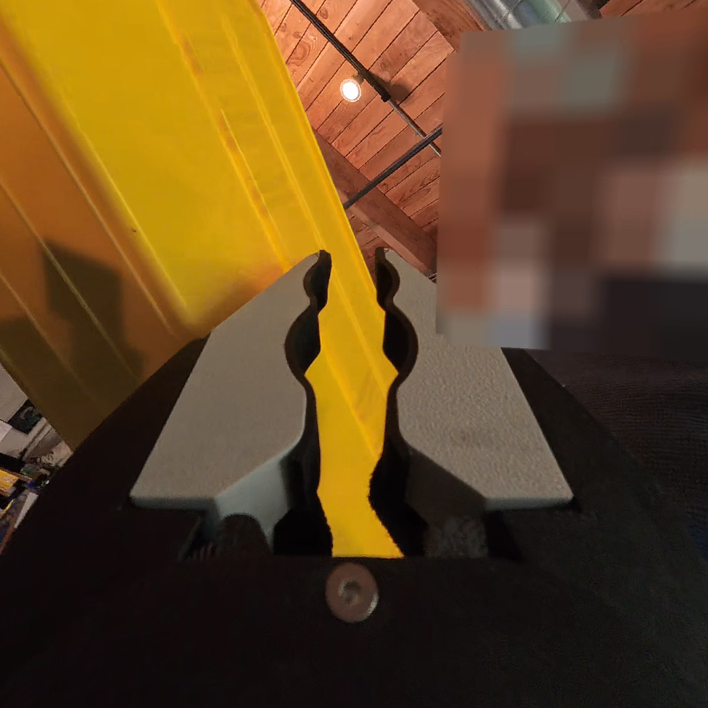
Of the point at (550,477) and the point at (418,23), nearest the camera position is the point at (550,477).
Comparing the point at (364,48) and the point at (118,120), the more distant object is the point at (364,48).
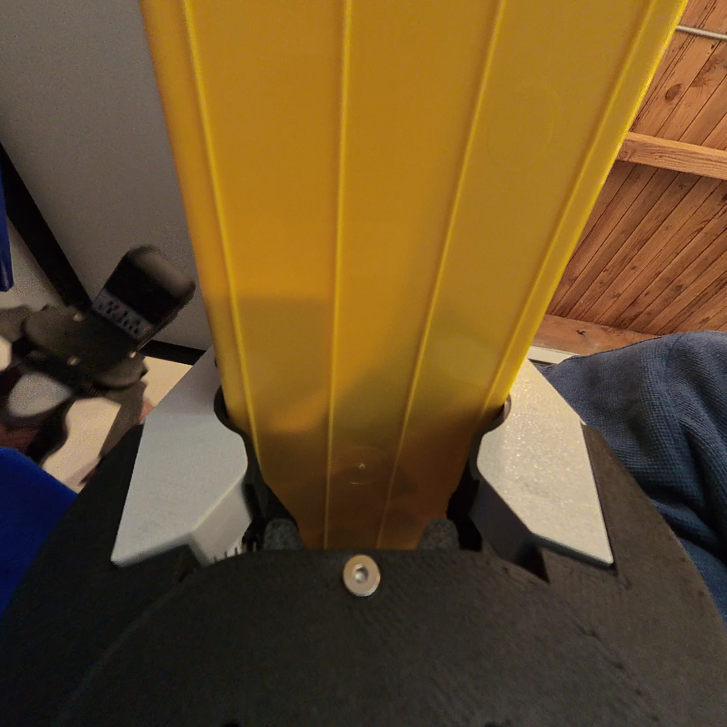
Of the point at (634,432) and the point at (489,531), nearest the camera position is the point at (489,531).
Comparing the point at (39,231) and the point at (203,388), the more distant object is the point at (39,231).
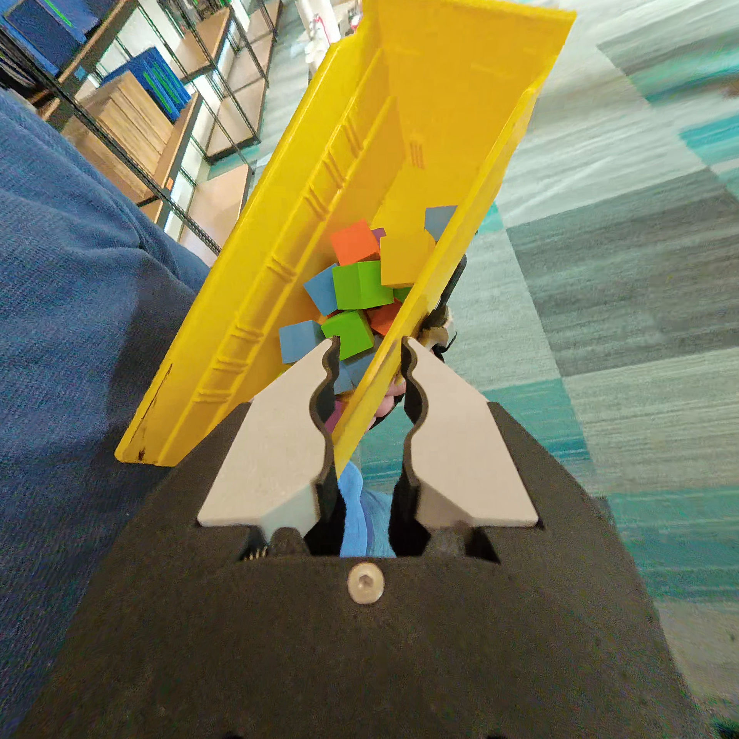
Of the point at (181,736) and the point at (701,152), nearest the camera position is the point at (181,736).
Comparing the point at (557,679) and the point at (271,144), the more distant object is the point at (271,144).
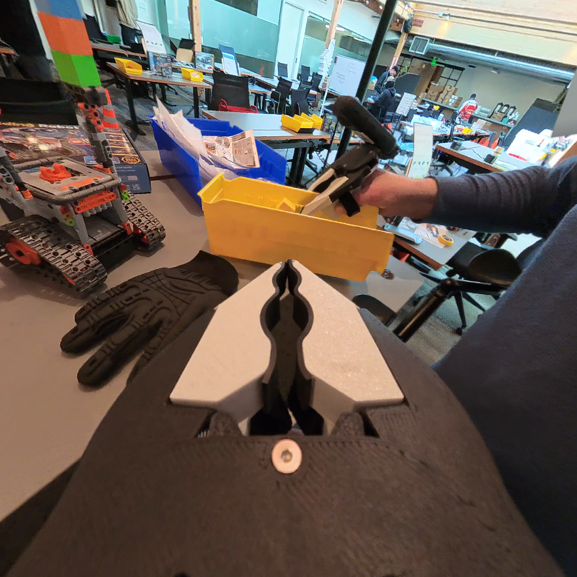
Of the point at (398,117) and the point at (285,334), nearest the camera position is the point at (285,334).
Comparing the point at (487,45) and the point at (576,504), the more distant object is the point at (487,45).
